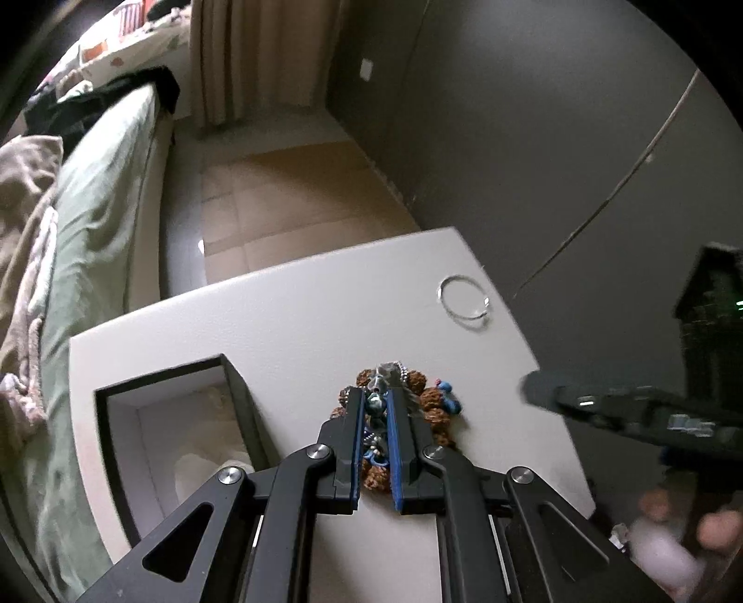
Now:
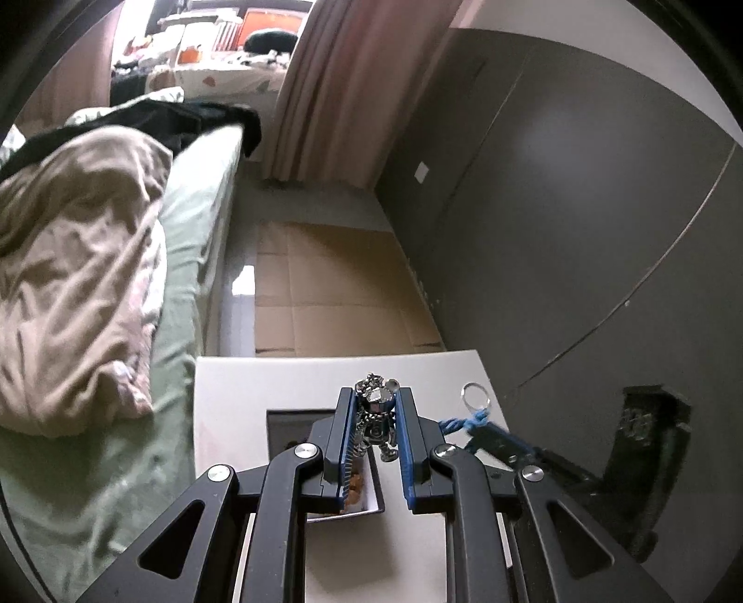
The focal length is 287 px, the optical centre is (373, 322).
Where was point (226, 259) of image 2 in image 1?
[166, 218]
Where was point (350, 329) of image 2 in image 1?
[315, 250]
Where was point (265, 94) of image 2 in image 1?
[177, 49]
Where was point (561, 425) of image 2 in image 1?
[591, 325]
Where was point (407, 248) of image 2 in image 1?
[369, 152]
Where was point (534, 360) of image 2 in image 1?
[542, 244]
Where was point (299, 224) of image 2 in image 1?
[243, 158]
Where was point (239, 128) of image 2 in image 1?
[149, 86]
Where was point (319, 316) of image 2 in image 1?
[276, 246]
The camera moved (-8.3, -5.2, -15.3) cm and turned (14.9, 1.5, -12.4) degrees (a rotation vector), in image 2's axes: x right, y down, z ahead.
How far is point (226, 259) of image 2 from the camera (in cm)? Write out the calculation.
In image 1: (166, 218)
Lens distortion: too large to triangulate
Depth: about 94.6 cm
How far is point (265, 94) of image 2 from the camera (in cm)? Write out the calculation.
In image 1: (177, 49)
Lens distortion: too large to triangulate
Depth: about 97.6 cm
